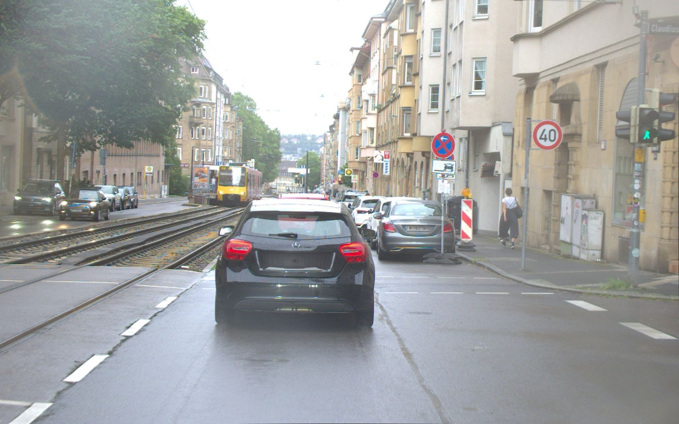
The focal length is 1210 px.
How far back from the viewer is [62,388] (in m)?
9.01

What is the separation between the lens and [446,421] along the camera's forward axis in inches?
317

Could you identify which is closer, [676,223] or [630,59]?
[676,223]

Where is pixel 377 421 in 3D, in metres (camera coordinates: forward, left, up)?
(7.98, -0.26, -1.40)

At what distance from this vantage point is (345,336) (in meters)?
12.8

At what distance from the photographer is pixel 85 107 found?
208 feet

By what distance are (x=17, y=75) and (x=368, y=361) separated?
33.4 metres

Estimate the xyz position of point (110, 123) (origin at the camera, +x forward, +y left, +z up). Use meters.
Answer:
(69.30, 12.97, 4.78)

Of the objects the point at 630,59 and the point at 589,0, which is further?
the point at 589,0

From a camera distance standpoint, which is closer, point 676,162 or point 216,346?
point 216,346

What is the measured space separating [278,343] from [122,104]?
174 feet

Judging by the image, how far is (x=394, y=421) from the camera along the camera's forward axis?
8.07 metres

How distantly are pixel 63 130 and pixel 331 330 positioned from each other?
67069 millimetres

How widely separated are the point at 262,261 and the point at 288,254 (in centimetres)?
28

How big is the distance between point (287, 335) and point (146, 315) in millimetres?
2397

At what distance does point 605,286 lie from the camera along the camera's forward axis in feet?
62.7

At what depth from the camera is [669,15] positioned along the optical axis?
21.1 m

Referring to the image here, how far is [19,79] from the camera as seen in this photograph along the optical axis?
4136 cm

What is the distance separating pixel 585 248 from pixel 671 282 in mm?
7653

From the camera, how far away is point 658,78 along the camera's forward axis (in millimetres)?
23054

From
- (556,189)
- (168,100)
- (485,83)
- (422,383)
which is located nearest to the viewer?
(422,383)

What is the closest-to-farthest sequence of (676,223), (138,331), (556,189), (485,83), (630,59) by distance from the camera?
(138,331) → (676,223) → (630,59) → (556,189) → (485,83)

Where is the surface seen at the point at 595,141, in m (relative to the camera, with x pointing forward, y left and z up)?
(27.94, -5.94, 1.53)
